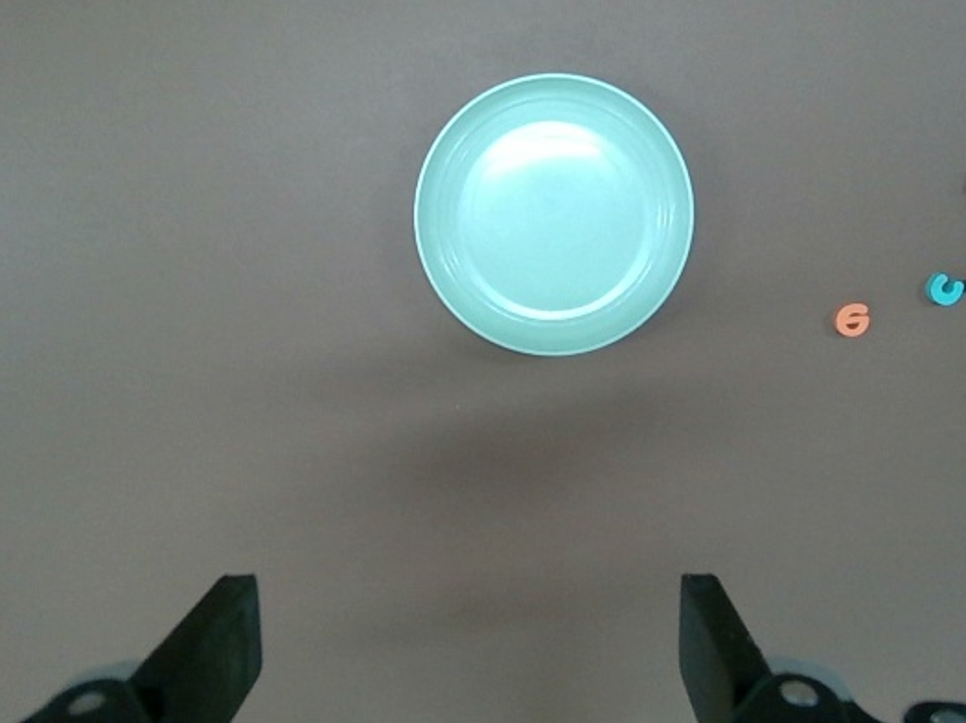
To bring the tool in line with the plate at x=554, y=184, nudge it right.
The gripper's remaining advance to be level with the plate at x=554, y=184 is 364 millimetres.
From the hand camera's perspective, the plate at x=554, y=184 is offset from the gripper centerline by 129 millimetres up.
